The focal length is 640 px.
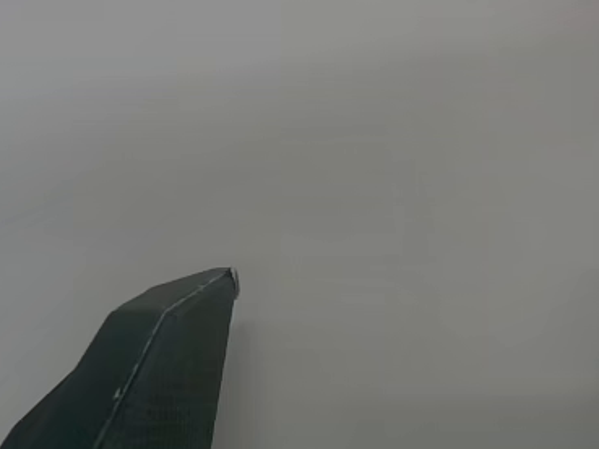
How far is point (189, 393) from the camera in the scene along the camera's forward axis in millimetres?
81

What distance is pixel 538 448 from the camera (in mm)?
88

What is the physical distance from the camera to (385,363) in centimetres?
9.8

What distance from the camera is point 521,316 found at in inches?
3.81

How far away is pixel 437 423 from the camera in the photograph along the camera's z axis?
0.09m

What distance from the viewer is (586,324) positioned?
0.10m

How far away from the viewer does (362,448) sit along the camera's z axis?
0.09 m

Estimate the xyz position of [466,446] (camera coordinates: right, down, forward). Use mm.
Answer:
(24, 32, 90)

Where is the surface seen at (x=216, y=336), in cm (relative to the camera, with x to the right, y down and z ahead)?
(-1.1, 1.5, 9.0)

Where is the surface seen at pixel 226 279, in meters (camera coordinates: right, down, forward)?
(-0.010, 0.008, 0.093)

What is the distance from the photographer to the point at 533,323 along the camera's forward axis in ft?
0.32

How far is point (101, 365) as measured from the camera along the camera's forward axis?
2.74 inches

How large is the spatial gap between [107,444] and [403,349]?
5.0cm
